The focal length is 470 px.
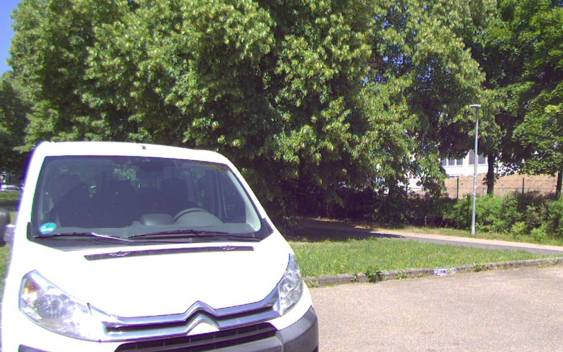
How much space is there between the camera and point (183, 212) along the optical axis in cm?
595

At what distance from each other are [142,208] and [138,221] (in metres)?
0.22

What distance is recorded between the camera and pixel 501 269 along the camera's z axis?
899 cm

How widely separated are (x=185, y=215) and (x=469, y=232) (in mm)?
13652

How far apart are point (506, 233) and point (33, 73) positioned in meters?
18.2

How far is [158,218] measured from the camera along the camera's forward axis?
4735 mm

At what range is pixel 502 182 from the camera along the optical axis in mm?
33506

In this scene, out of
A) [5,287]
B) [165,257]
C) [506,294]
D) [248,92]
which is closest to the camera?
[5,287]

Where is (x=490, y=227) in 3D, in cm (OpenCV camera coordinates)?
(804, 190, 1720)

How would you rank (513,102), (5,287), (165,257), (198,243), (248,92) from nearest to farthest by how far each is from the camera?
1. (5,287)
2. (165,257)
3. (198,243)
4. (248,92)
5. (513,102)

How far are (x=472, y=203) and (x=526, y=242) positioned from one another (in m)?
3.31

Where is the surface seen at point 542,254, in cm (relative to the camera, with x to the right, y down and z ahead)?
(621, 179, 1046)

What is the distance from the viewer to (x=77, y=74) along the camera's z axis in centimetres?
1776

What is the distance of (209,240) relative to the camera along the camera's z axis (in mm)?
3624

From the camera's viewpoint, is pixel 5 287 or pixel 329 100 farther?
pixel 329 100

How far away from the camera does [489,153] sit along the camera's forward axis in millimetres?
21367

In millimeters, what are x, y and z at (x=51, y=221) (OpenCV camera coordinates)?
(-1945, 379, 4325)

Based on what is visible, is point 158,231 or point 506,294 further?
point 506,294

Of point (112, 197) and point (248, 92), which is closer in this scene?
point (112, 197)

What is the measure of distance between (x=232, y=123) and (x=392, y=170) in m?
7.49

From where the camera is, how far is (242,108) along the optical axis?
12.6 m

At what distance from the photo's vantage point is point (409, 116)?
1711 centimetres

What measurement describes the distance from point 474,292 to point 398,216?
13.2 metres
